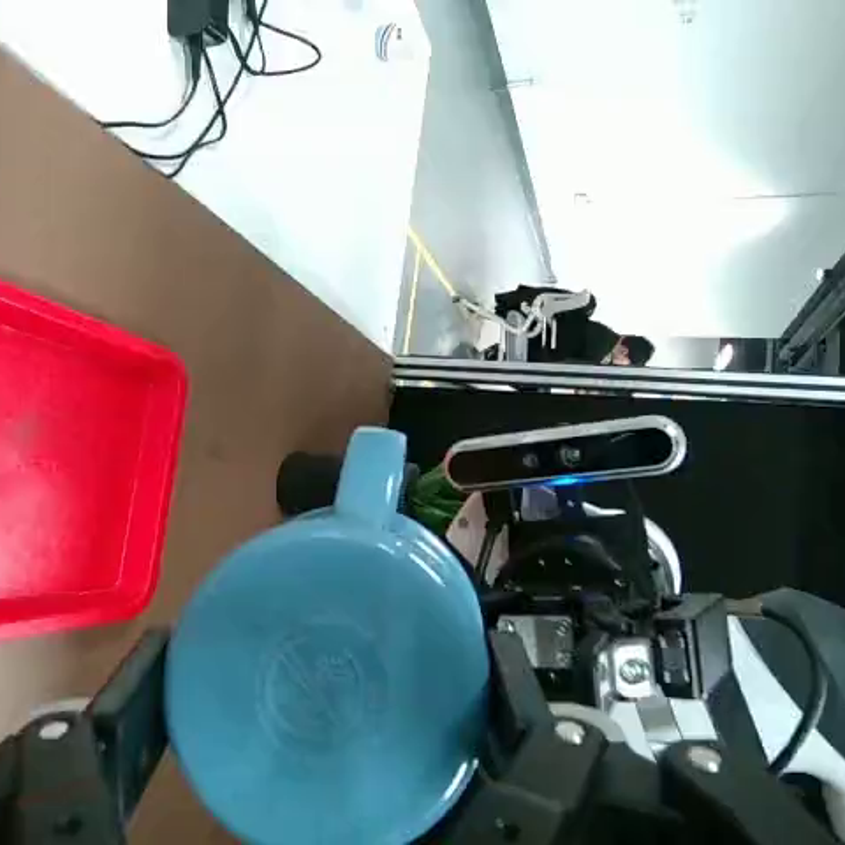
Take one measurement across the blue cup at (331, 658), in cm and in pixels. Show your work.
Actual size ≈ 6.4 cm
Opposite edges: (169, 734), (474, 593)
Size in the image = √((474 - 169)² + (734 - 593)²) = 336 px
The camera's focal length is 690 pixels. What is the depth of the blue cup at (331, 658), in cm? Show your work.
Distance = focal length · actual size / size in the image = 690 · 6.4 / 336 = 13.1 cm
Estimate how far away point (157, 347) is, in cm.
65.9
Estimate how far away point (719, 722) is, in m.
0.26
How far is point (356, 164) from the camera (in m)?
1.14
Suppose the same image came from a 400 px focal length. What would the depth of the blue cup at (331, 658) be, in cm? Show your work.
Distance = focal length · actual size / size in the image = 400 · 6.4 / 336 = 7.6 cm
